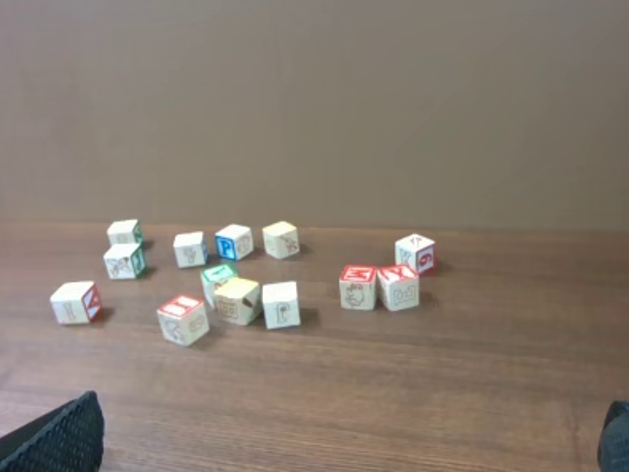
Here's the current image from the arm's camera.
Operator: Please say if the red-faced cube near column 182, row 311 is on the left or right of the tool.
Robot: Left, no doubt.
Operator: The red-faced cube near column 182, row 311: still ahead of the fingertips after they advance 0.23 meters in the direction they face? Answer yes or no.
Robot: Yes.
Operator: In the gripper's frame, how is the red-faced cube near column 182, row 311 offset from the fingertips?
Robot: Move the gripper 0.147 meters left, 0.170 meters down and 0.301 meters forward.
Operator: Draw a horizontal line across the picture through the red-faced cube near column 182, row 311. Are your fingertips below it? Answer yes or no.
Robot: Yes.
